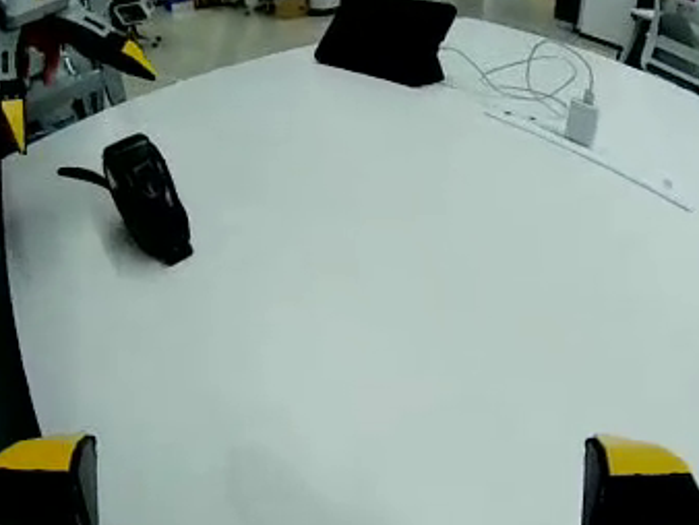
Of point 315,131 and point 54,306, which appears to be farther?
point 315,131

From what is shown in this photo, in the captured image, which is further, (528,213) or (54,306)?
(528,213)

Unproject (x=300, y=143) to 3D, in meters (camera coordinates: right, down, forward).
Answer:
(-0.055, -0.135, 0.485)

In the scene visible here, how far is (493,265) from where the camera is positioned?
0.335 meters

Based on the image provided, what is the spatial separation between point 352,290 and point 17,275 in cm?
30.8

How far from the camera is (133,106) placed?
610 millimetres

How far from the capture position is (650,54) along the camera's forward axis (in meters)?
2.066

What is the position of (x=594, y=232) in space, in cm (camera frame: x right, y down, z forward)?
(22.8, -2.5, 36.4)

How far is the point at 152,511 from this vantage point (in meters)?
0.192

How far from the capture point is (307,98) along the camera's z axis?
0.594m

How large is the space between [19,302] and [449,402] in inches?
13.70

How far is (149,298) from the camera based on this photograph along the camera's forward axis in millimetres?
309

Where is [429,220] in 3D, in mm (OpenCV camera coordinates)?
(70, -36, 378)

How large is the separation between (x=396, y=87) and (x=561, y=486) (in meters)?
0.569

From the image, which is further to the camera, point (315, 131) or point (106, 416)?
point (315, 131)

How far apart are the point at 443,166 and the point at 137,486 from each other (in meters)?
0.398

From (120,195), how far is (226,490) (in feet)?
0.777

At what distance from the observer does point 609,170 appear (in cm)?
45.2

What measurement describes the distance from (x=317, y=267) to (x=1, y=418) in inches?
10.49

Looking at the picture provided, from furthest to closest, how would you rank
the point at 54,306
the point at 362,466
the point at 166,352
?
the point at 54,306 > the point at 166,352 > the point at 362,466

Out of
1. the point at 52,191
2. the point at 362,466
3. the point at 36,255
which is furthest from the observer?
the point at 52,191

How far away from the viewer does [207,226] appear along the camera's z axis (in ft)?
1.230

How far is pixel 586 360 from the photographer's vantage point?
26.4 centimetres
